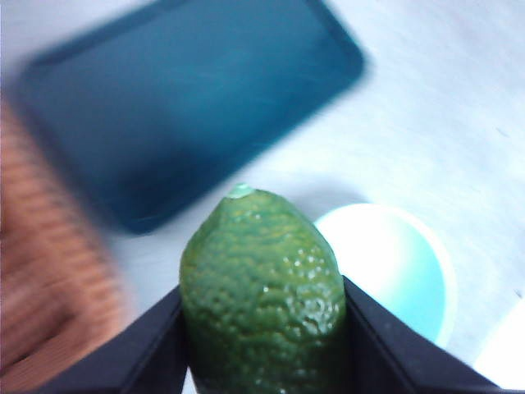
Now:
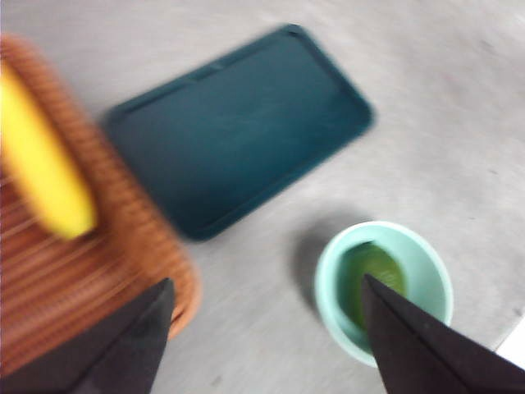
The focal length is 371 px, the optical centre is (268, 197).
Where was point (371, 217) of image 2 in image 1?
[359, 196]
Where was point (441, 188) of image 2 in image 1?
[444, 155]
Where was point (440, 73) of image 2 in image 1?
[448, 10]
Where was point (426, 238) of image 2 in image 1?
[423, 216]
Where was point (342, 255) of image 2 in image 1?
hidden
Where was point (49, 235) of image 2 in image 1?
out of view
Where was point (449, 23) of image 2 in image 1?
out of view
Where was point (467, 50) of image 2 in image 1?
out of view
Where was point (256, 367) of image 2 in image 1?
hidden
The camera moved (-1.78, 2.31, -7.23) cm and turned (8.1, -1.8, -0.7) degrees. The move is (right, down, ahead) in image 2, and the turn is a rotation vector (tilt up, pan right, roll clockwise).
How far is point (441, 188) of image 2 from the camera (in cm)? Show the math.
Same point in image 1: (444, 155)
Lens distortion: small
Corrected for the turn = (444, 155) rotated by (-8.1, 1.8, 0.7) degrees = (458, 210)
Shift in y = 210 - 188 = 22 px
Pixels from centre = 210 - 197 = 13 px
Depth = (focal length * move down - pixels from centre * move ahead) / shift = (371 * 2.31 - 13 * (-7.23)) / 22 = (857.01 - (-93.99)) / 22 = 951 / 22 = 43.2 cm
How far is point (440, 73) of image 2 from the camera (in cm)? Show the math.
Same point in image 1: (448, 10)
Lens distortion: small
Corrected for the turn = (448, 10) rotated by (-8.1, 1.8, 0.7) degrees = (454, 72)
Shift in x = 454 - 440 = 14 px
Pixels from centre = 454 - 268 = 186 px
Depth = (focal length * move right - pixels from centre * move ahead) / shift = (371 * (-1.78) - 186 * (-7.23)) / 14 = (-660.38 - (-1344.78)) / 14 = 684.4 / 14 = 48.9 cm
